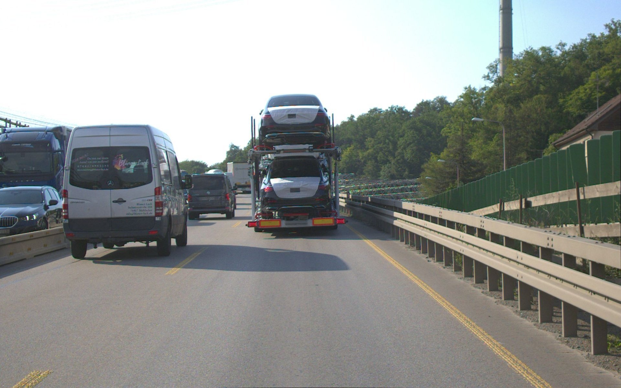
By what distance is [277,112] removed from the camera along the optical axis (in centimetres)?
2814

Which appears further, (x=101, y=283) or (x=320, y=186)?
(x=320, y=186)

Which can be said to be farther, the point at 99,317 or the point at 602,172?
the point at 602,172

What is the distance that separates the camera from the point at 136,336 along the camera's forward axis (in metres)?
10.8

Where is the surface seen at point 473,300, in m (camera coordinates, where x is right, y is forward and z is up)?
(2.02, 13.49, -1.34)

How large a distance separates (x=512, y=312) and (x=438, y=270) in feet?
17.4

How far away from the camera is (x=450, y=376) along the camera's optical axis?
333 inches

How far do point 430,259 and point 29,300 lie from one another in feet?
27.0

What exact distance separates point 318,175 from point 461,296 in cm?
1441

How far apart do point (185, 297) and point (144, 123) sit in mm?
7257

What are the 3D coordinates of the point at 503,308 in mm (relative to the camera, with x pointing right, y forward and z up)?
(2235, 12719, -1355)

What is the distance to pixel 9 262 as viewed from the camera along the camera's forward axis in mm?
19921

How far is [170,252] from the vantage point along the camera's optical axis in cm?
2164

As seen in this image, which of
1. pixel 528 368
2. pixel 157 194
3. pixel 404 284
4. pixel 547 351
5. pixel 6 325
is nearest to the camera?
pixel 528 368

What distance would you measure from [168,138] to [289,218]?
7.04m

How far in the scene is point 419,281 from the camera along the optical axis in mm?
15876

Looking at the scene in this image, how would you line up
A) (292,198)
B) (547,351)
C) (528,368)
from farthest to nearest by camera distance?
(292,198), (547,351), (528,368)

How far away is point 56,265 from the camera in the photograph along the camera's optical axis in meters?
20.2

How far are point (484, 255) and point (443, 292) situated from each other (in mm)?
756

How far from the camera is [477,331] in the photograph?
10.9m

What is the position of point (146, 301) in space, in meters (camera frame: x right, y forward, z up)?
(-2.03, 13.81, -1.37)

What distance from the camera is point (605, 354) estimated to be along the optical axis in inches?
364
